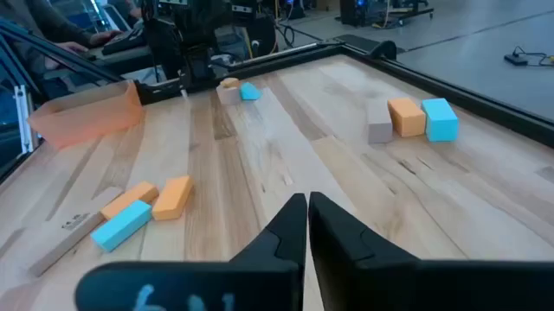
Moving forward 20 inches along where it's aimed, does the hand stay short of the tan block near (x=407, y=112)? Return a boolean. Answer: false
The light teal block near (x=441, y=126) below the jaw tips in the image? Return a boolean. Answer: false
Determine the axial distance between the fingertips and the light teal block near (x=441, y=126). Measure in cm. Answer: about 23.3 centimetres
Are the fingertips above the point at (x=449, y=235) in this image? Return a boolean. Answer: true
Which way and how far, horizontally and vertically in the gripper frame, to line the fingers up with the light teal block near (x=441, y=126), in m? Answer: 0.185 metres right, then 0.027 metres down
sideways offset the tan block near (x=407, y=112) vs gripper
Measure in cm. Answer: 15.4 centimetres right
